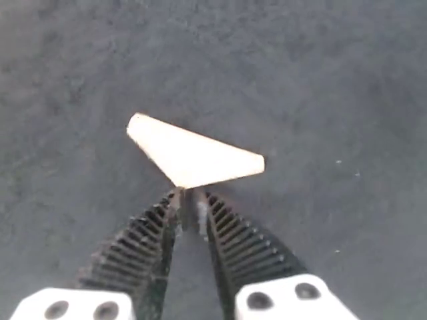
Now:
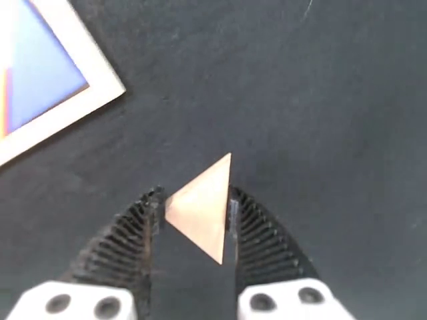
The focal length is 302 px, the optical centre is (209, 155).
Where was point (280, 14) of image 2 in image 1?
out of view
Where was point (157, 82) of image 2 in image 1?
out of view
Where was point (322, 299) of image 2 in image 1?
on the gripper
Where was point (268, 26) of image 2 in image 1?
out of view
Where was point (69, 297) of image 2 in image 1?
on the gripper
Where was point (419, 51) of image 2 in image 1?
out of view
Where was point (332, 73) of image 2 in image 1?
out of view
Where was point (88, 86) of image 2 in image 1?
out of view
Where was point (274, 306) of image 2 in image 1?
on the gripper
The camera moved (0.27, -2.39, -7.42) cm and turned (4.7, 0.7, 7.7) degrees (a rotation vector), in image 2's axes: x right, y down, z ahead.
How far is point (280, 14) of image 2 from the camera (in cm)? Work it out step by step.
Same point in image 1: out of view, so can't triangulate
Estimated depth ≈ 16.5 cm
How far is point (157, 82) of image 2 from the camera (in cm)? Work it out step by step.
Same point in image 1: out of view, so can't triangulate
Estimated depth ≈ 16.7 cm
